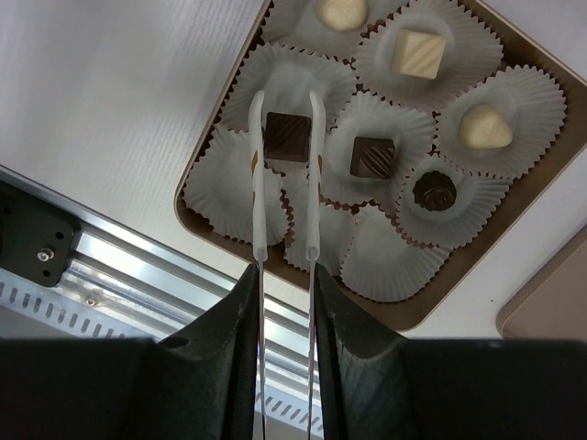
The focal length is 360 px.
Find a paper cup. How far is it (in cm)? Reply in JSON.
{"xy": [289, 77], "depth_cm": 23.0}
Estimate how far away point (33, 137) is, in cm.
25.3
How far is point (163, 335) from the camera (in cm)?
32.3
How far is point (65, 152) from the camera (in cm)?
25.8
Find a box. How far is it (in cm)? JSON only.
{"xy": [415, 317], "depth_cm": 24.9}
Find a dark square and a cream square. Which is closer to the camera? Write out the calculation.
Dark square: pixel (286, 135), depth ≈ 18.5 cm
Cream square: pixel (419, 51), depth ≈ 21.1 cm
Depths: 18.5 < 21.1
Answer: dark square
